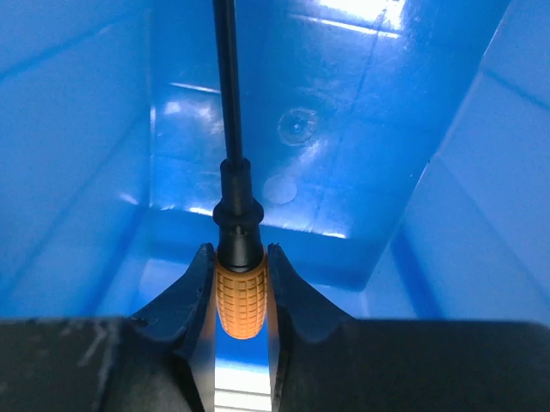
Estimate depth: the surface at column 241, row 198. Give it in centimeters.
Roughly 11.9 centimetres.
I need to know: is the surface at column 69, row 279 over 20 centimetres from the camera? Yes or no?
No.
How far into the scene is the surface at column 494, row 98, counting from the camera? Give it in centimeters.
14.0 centimetres.
